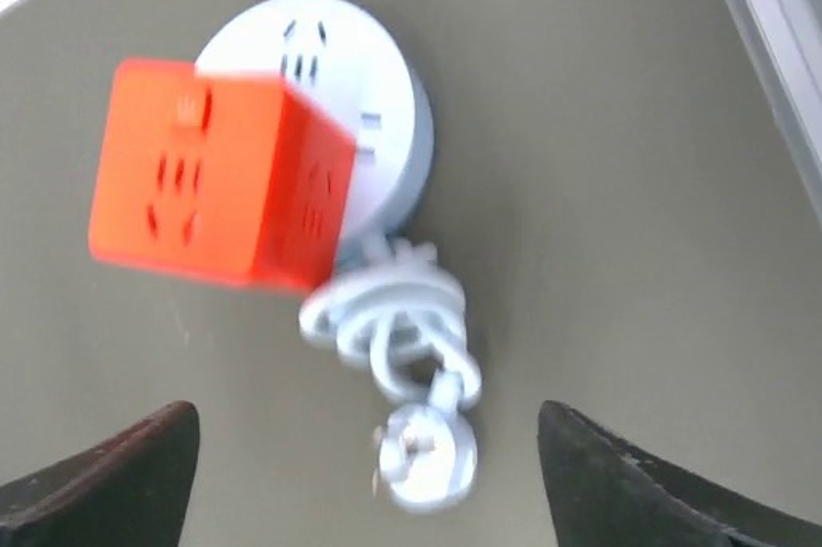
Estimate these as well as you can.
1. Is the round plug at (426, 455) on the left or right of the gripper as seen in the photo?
Right.
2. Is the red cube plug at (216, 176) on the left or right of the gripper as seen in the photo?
Left.
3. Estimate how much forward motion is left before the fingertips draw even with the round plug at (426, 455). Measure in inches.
Around 1.4 inches.
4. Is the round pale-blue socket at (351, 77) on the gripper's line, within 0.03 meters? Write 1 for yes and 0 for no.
1
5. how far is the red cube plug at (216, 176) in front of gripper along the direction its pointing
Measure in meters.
Around 0.066 meters.
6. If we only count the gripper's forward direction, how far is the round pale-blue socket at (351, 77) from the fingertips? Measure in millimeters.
Around 131 millimeters.
